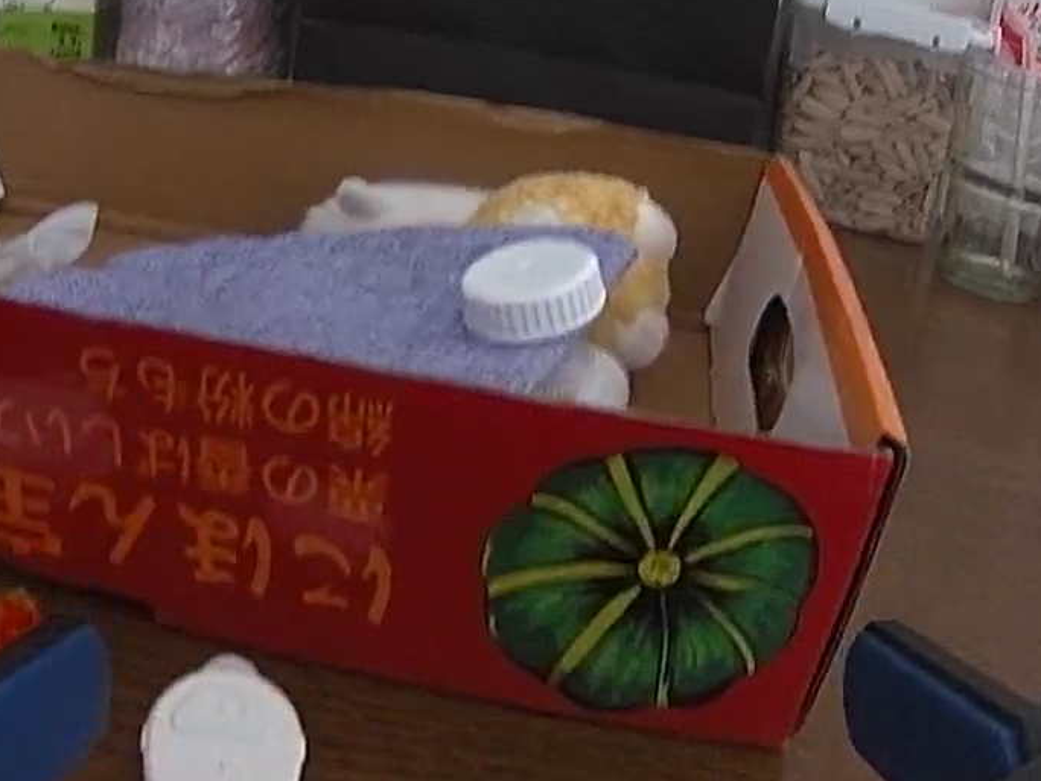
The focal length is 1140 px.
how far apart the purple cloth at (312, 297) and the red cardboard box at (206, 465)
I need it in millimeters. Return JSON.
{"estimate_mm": 64}

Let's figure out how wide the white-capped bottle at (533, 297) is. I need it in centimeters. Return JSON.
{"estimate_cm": 2.9}

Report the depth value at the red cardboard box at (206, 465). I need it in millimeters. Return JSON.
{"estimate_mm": 203}

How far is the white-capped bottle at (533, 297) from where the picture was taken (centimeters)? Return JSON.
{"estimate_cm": 22.9}

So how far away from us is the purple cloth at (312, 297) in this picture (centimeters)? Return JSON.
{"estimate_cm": 25.6}

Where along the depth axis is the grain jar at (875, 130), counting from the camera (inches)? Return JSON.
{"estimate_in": 22.3}

